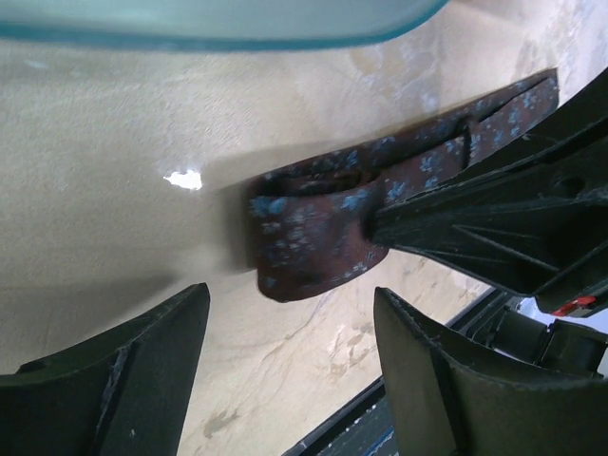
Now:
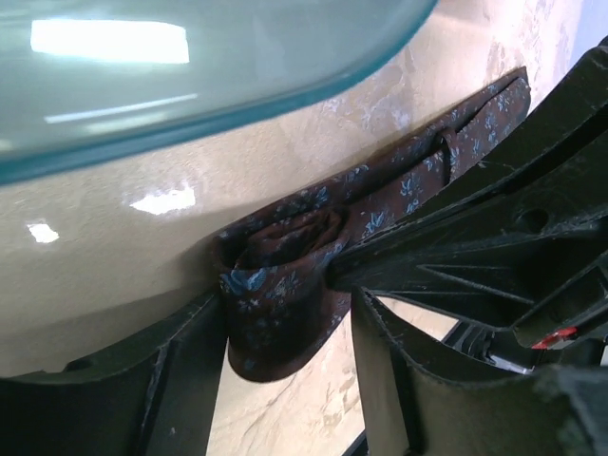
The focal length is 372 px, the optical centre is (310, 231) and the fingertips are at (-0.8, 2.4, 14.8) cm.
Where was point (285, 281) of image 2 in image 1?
[303, 210]
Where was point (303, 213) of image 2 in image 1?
[335, 170]
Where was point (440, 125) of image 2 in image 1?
[464, 112]
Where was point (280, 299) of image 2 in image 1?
[298, 226]
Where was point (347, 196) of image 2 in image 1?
[373, 162]
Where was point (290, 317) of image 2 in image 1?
[305, 244]
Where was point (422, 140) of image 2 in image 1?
[446, 123]
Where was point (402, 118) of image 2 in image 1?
[429, 101]
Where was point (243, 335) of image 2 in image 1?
[265, 254]
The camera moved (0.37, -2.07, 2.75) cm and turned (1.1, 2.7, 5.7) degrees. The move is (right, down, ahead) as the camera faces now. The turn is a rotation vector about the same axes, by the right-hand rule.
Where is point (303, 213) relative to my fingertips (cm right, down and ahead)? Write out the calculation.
Match in image 1: (335, 170)
Lens distortion: small
Corrected for the turn = (335, 170) rotated by (-1.1, -2.7, -5.7) degrees = (312, 176)
Disparity in y = 176 - 213 = -37 px
Pixels from centre = 176 - 231 = -55 px
Depth = (focal length * move down - pixels from centre * move ahead) / disparity = (372 * (-2.07) - (-55) * 2.75) / (-37) = (-770.04 - (-151.25)) / (-37) = -618.79 / (-37) = 16.7 cm
Right of the camera = (x - centre x) * depth / focal length = (303 - 310) * 16.7 / 372 = -0.3 cm
Down from the camera = (y - centre y) * depth / focal length = (213 - 231) * 16.7 / 372 = -0.8 cm
Offset = (right, down, depth) - fingertips = (-0.3, -0.8, 16.7) - (-0.8, 2.4, 14.8) = (0.5, -3.2, 1.9) cm
Between the fingers? no
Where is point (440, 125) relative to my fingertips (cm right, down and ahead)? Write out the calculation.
Match in image 1: (464, 112)
Lens distortion: small
Corrected for the turn = (464, 112) rotated by (-1.1, -2.7, -5.7) degrees = (431, 108)
Disparity in y = 108 - 125 = -17 px
Pixels from centre = 108 - 231 = -123 px
Depth = (focal length * move down - pixels from centre * move ahead) / disparity = (372 * (-2.07) - (-123) * 2.75) / (-17) = (-770.04 - (-338.25)) / (-17) = -431.79 / (-17) = 25.4 cm
Right of the camera = (x - centre x) * depth / focal length = (440 - 310) * 25.4 / 372 = 8.9 cm
Down from the camera = (y - centre y) * depth / focal length = (125 - 231) * 25.4 / 372 = -7.2 cm
Offset = (right, down, depth) - fingertips = (8.9, -7.2, 25.4) - (-0.8, 2.4, 14.8) = (9.7, -9.6, 10.6) cm
Between the fingers? no
